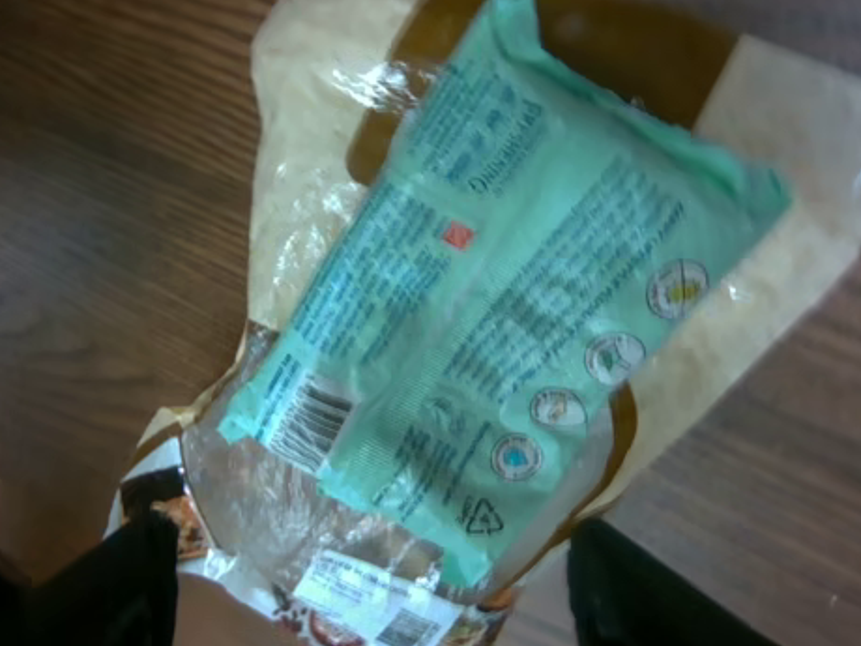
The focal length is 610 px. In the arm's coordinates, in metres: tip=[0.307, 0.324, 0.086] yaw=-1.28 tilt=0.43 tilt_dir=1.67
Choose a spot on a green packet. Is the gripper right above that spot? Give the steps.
Green packet: pixel (513, 296)
Where the gripper would land: (485, 398)
Offset right in the image ≈ 0.006 m
Offset up in the image ≈ 0.025 m
Image right, in the arm's axes = (cos(yaw), sin(yaw)) = (cos(-1.28), sin(-1.28)) = (0.287, -0.958)
Image up, in the arm's axes = (-sin(yaw), cos(yaw)) = (0.958, 0.287)
Move = offset right × image right + offset up × image up = 0.006 × (0.287, -0.958) + 0.025 × (0.958, 0.287) = (0.026, 0.001) m
Goal = tip + move = (0.307, 0.324) + (0.026, 0.001) = (0.333, 0.325) m
Length of the move = √(0.026² + 0.001²) = 0.026 m
Lined up (within 0.02 m)? 0.026 ≥ 0.02, so no
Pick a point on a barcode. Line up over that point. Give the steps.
Barcode: pixel (298, 418)
Where the gripper would land: (485, 398)
Offset right in the image ≈ -0.039 m
Offset up in the image ≈ -0.006 m
Image right, in the arm's axes = (cos(yaw), sin(yaw)) = (cos(-1.28), sin(-1.28)) = (0.287, -0.958)
Image up, in the arm's axes = (-sin(yaw), cos(yaw)) = (0.958, 0.287)
Move = offset right × image right + offset up × image up = -0.039 × (0.287, -0.958) + (-0.006) × (0.958, 0.287) = (-0.017, 0.036) m
Goal = tip + move = (0.307, 0.324) + (-0.017, 0.036) = (0.290, 0.360) m
Length of the move = √((-0.017)² + 0.036²) = 0.040 m
Lined up to begin with (within 0.02 m)? 0.040 ≥ 0.02, so no
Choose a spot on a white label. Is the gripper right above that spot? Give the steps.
White label: pixel (392, 616)
Where the gripper would land: (485, 398)
Offset right in the image ≈ -0.028 m
Offset up in the image ≈ -0.089 m
Image right, in the arm's axes = (cos(yaw), sin(yaw)) = (cos(-1.28), sin(-1.28)) = (0.287, -0.958)
Image up, in the arm's axes = (-sin(yaw), cos(yaw)) = (0.958, 0.287)
Move = offset right × image right + offset up × image up = -0.028 × (0.287, -0.958) + (-0.089) × (0.958, 0.287) = (-0.093, 0.001) m
Goal = tip + move = (0.307, 0.324) + (-0.093, 0.001) = (0.214, 0.325) m
Length of the move = √((-0.093)² + 0.001²) = 0.093 m
Lined up (within 0.02 m)? 0.093 ≥ 0.02, so no
